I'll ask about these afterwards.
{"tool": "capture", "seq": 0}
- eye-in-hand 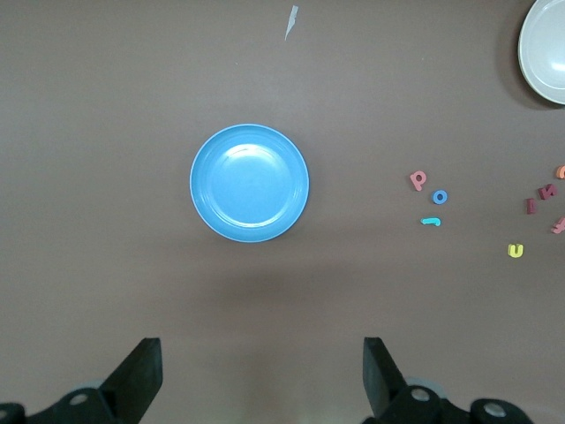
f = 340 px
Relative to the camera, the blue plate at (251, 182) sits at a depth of 58.8 centimetres.
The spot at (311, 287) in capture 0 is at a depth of 62.6 centimetres.
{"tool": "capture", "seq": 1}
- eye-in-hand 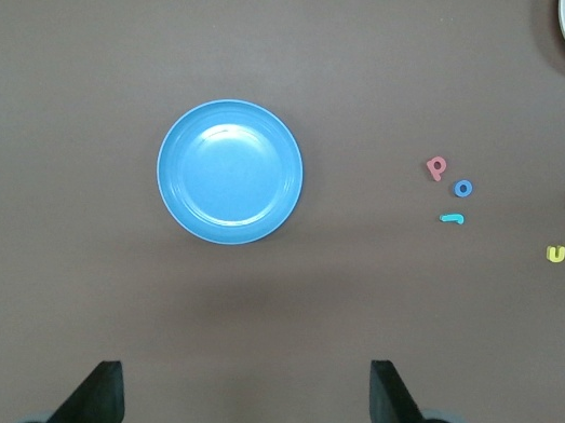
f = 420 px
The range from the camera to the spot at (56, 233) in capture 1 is 59.6 centimetres.
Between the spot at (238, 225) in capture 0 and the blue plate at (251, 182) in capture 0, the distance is 7.8 centimetres.
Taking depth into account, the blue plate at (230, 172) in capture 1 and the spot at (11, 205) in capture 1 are 31.8 centimetres apart.
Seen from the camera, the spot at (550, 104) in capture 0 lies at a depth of 57.9 centimetres.
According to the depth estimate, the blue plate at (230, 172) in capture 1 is 58.7 centimetres from the camera.
